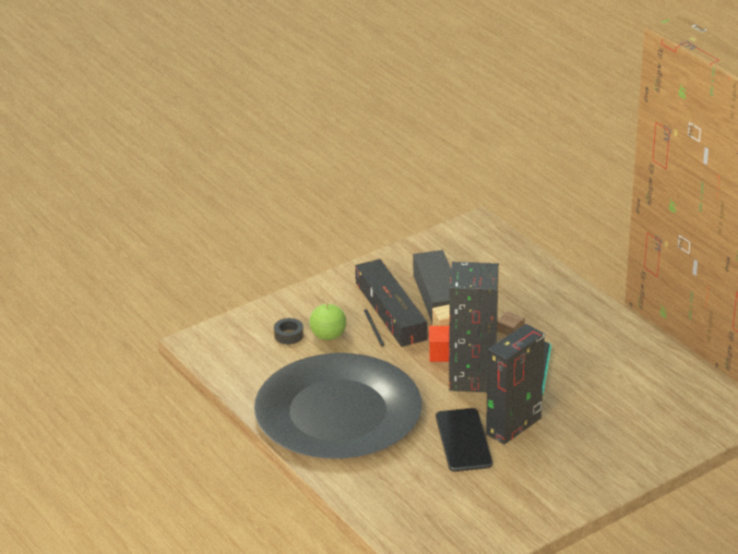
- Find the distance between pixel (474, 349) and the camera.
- 3.04 m
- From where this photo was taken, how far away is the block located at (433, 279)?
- 3.27 m
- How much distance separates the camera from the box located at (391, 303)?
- 3.22 m
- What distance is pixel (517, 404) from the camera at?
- 2.96 m
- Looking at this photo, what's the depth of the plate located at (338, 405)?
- 3.06 m
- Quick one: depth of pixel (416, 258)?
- 3.32 m
